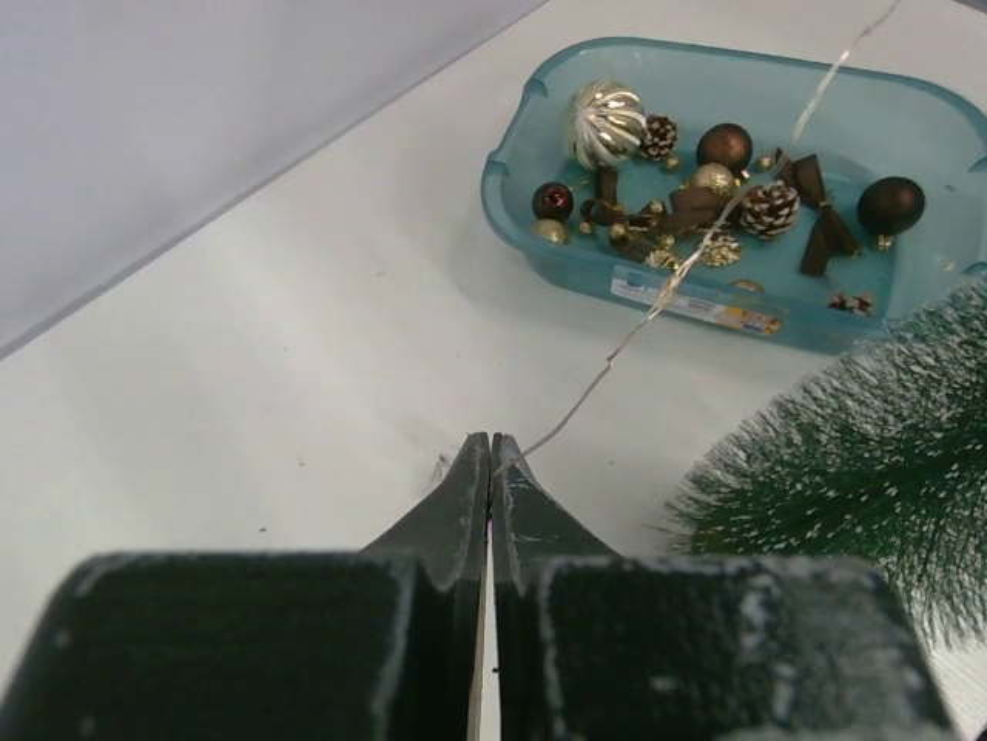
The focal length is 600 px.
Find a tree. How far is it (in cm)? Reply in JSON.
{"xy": [861, 463], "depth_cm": 22.4}
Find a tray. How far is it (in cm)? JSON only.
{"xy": [882, 124], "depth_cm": 50.2}
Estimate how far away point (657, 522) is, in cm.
42.3
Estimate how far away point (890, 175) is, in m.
0.515
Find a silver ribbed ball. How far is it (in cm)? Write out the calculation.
Location: (605, 122)
Endpoints: (602, 80), (607, 165)
Size in the image = √((607 − 602)² + (165 − 80)²) = 85 px
Physical size ≈ 7.3 cm
Distance = focal length × physical size ÷ size in the image = 600 × 7.3 ÷ 85 = 51.5 cm
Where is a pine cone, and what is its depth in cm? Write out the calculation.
Location: (768, 209)
Endpoints: (756, 235), (782, 182)
Size in the image = √((782 − 756)² + (235 − 182)²) = 59 px
Physical size ≈ 4.6 cm
Distance = focal length × physical size ÷ size in the image = 600 × 4.6 ÷ 59 = 46.8 cm
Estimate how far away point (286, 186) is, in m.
0.616
